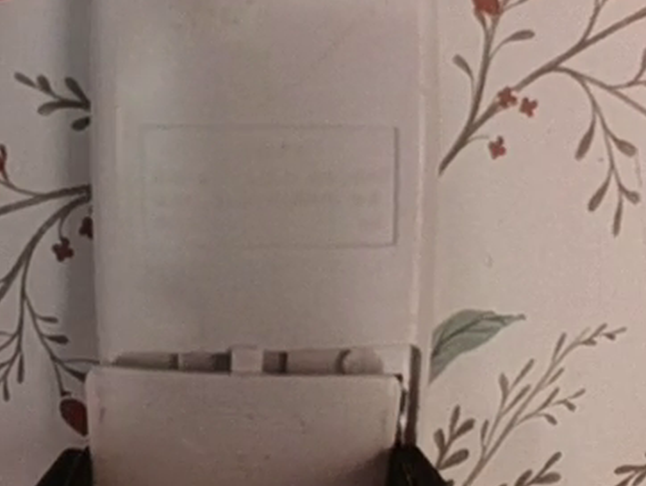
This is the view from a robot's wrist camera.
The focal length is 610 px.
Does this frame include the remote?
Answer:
Yes.
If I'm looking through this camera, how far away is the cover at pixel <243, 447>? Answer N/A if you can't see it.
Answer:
95 mm.
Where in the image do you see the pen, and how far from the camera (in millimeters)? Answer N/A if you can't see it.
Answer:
N/A
